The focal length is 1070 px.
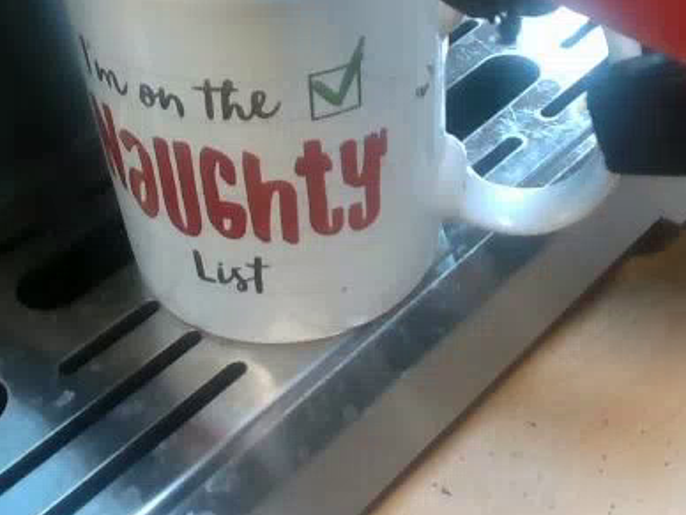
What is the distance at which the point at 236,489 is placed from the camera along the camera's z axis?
235 millimetres

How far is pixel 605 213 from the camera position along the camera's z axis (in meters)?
0.307

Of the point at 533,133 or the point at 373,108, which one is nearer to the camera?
the point at 373,108

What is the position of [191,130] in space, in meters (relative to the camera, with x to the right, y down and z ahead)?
(-0.031, -0.026, 0.217)

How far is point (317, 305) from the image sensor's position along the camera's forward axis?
0.255 m

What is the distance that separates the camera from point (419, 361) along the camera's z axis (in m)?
0.264

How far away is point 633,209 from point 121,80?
0.169 m

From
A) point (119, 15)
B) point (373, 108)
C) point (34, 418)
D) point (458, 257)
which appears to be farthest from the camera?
point (458, 257)

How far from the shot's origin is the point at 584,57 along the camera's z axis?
1.106 feet

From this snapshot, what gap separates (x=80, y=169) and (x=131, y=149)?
80 millimetres

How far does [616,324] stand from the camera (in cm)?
33.3

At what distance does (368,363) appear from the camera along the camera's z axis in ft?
0.850

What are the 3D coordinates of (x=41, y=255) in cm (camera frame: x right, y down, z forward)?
(-7.9, 0.0, 28.0)

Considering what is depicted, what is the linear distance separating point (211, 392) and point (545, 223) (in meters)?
0.094

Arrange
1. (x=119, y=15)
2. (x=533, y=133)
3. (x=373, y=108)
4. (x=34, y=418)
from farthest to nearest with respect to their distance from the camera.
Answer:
(x=533, y=133) > (x=34, y=418) > (x=373, y=108) > (x=119, y=15)

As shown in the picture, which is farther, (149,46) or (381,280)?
(381,280)

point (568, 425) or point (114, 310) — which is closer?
point (114, 310)

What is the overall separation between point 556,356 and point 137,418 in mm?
136

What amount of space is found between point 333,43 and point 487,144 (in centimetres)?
11.5

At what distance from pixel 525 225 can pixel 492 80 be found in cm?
8.0

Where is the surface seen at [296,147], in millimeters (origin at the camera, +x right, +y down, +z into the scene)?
(-10, -23, 222)

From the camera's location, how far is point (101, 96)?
224 millimetres

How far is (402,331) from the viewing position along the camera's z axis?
10.43 inches
